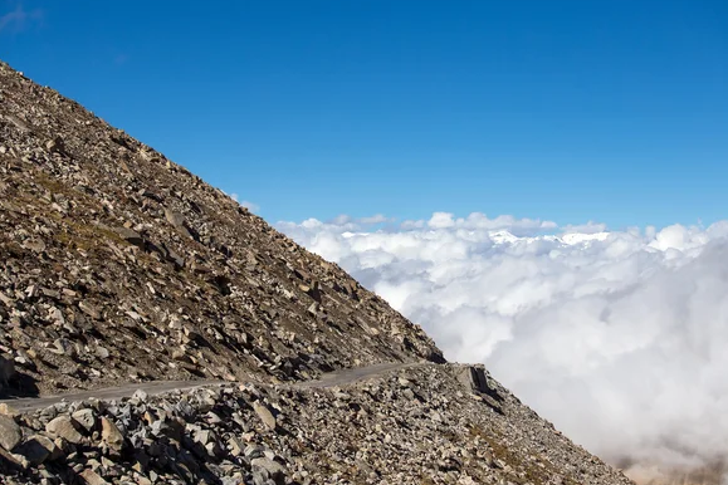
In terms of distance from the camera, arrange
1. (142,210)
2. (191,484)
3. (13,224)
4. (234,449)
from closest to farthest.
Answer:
(191,484) → (234,449) → (13,224) → (142,210)

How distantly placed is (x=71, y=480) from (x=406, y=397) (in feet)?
129

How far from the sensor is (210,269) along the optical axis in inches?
2397

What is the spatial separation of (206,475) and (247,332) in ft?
97.8

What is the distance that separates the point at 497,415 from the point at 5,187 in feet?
168

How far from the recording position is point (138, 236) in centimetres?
5524

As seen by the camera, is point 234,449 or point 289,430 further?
point 289,430

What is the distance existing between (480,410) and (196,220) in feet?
121

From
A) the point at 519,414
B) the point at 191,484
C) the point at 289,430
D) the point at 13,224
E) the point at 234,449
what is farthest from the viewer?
the point at 519,414

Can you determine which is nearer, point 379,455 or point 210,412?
point 210,412

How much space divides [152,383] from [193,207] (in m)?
42.4

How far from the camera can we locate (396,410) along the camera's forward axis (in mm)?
51243

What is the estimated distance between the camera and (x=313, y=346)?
205 ft

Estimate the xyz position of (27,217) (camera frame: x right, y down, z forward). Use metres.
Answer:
(-23.71, -1.72, 46.41)

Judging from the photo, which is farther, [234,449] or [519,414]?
[519,414]

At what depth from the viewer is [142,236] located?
187ft

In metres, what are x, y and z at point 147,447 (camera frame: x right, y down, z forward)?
(-7.67, 7.29, 23.38)

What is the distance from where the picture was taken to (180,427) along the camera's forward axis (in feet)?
86.8

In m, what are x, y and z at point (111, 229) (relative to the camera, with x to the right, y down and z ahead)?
(-20.79, -1.08, 54.25)

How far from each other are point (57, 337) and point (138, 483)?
56.0 ft

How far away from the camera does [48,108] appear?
254ft

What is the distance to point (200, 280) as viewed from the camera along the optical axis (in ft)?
188

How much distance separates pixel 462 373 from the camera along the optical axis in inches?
2983
